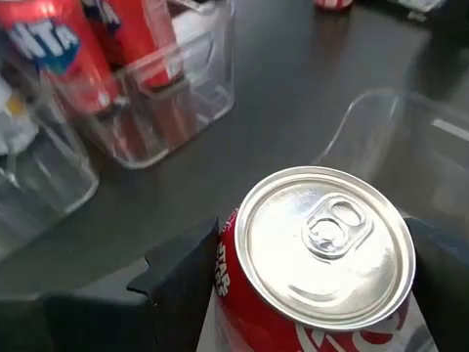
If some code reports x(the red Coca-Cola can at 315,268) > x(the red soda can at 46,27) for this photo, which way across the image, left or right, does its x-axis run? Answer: Right
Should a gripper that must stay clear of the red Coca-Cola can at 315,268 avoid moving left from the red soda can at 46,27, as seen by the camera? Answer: No
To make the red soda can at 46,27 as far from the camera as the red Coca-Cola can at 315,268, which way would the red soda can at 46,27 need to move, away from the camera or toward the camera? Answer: Toward the camera
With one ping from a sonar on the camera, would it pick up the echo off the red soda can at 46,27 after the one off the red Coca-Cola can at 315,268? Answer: Yes
